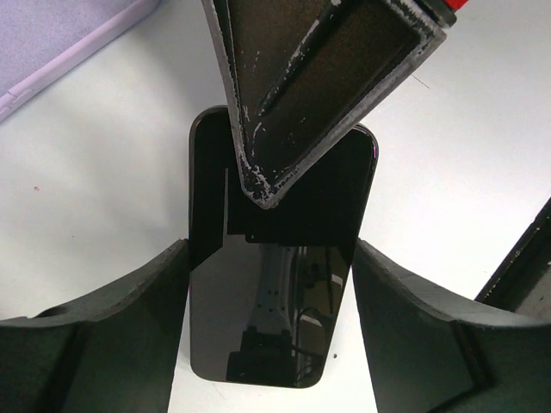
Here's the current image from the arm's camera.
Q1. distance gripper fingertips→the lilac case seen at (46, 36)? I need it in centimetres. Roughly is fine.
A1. 15 cm

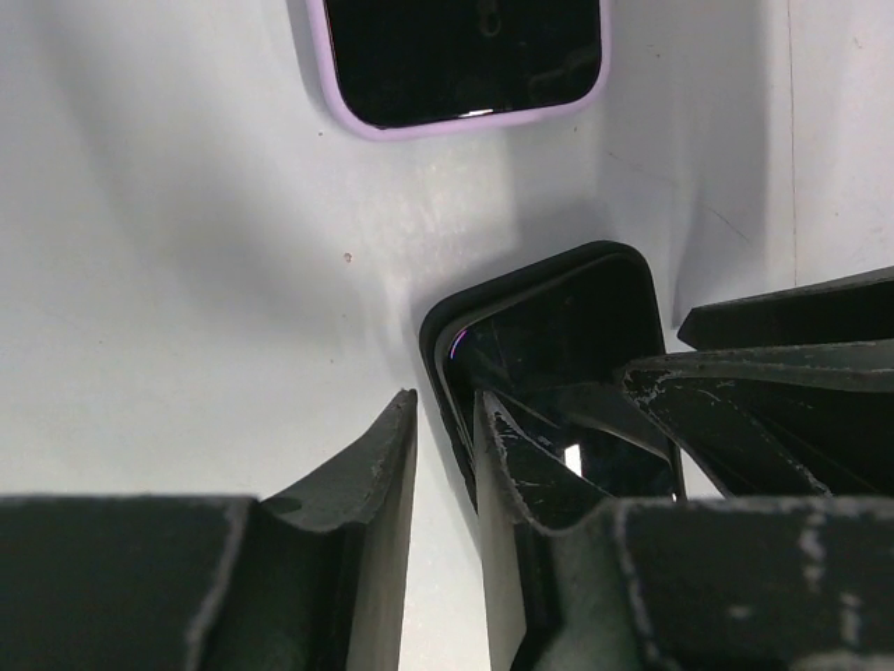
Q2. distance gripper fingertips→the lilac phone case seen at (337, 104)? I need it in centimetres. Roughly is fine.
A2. 8 cm

